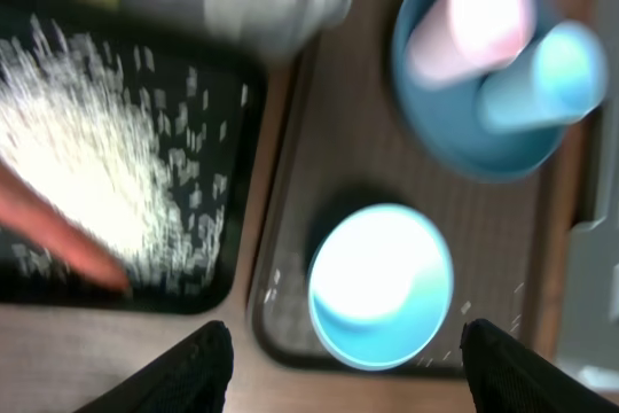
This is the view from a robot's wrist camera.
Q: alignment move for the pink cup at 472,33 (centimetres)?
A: Roughly 9.9 centimetres to the right and 6.6 centimetres up.
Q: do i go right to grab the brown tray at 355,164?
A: yes
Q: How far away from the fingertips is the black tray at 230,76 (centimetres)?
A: Approximately 25.2 centimetres.
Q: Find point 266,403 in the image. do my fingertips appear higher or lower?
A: The fingertips are higher in the image.
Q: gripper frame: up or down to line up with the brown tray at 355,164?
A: To aim directly at the brown tray at 355,164, the end effector must shift, in its own frame, down.
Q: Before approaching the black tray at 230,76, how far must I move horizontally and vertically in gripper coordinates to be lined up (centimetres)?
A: In the gripper's own frame, pointing the fingers straight at the black tray at 230,76 calls for a shift of 8.8 centimetres to the left and 3.6 centimetres up.
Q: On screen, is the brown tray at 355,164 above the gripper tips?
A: Yes.
